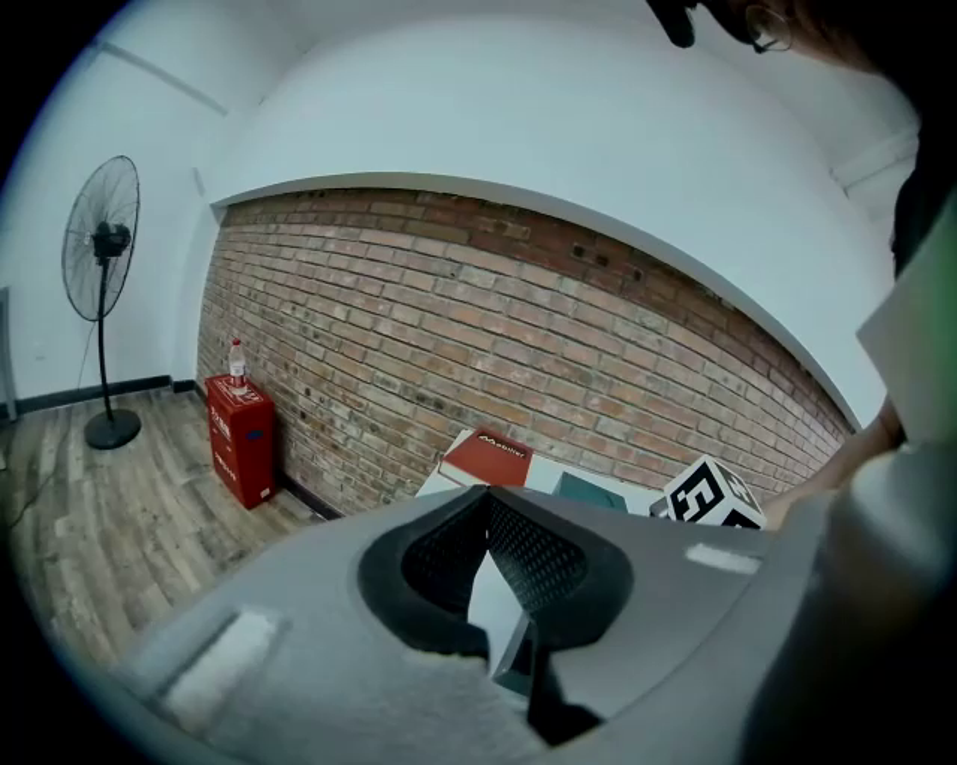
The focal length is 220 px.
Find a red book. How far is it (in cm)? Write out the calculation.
Position in the image: (489, 457)
Endpoints: (452, 450), (527, 472)
Size in pixels = sqrt((527 - 452)**2 + (472 - 450)**2) = 78 px
Physical size ~ 17.3 cm
Distance = focal length * physical size / size in pixels = 220 * 17.3 / 78 = 48.8 cm
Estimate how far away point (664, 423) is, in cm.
59.3
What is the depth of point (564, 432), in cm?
64.9
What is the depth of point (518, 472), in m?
0.465
